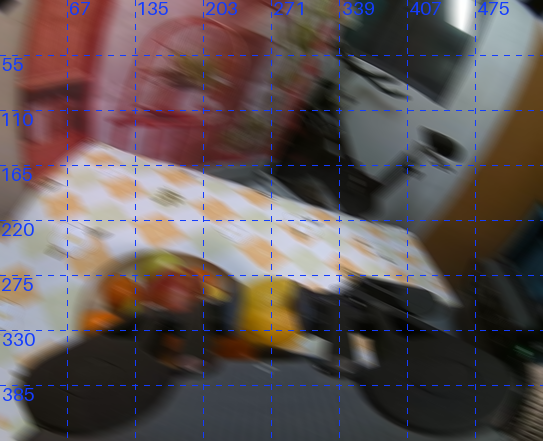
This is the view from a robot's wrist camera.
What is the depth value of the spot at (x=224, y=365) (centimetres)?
6.0 cm
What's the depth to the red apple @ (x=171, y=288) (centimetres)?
16.1 cm
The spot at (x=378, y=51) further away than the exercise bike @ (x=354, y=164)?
yes
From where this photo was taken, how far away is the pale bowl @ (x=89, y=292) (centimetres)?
19.7 cm
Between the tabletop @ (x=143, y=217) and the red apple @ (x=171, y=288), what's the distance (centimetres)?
21.3 cm
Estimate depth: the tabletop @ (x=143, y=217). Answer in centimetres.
33.2 cm
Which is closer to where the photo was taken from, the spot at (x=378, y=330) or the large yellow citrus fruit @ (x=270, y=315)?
the spot at (x=378, y=330)
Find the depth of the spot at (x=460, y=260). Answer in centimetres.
77.6 cm
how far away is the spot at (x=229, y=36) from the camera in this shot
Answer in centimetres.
64.2 cm
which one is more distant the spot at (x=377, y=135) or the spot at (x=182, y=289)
the spot at (x=377, y=135)
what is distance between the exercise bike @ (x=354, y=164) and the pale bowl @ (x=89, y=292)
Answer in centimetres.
112.3 cm
